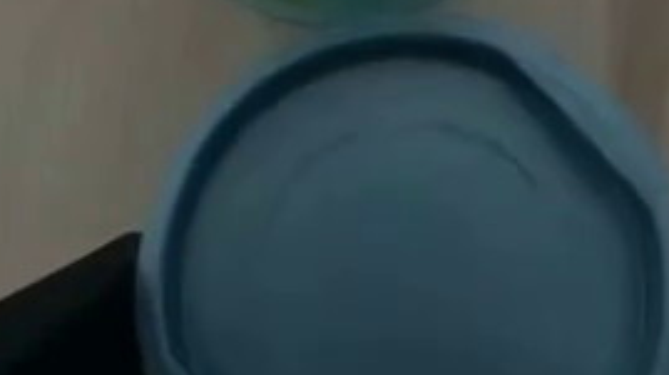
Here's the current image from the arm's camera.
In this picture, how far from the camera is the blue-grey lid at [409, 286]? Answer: 9.3 centimeters
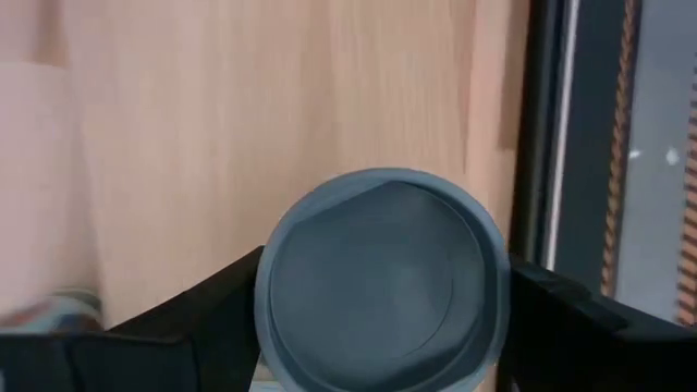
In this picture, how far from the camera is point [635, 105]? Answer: 26.3 centimeters
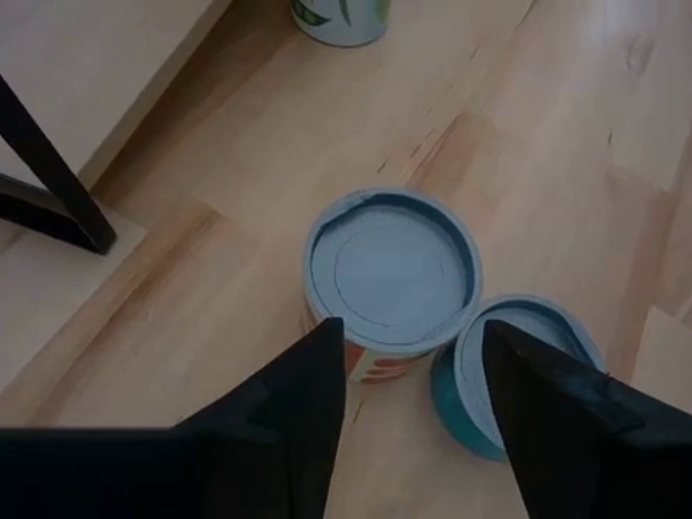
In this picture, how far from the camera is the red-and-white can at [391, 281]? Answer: 17.1 centimeters
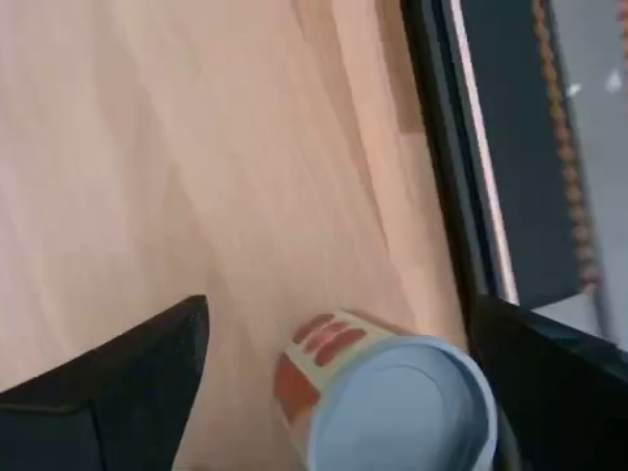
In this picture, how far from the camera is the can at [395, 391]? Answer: 14.8 centimeters
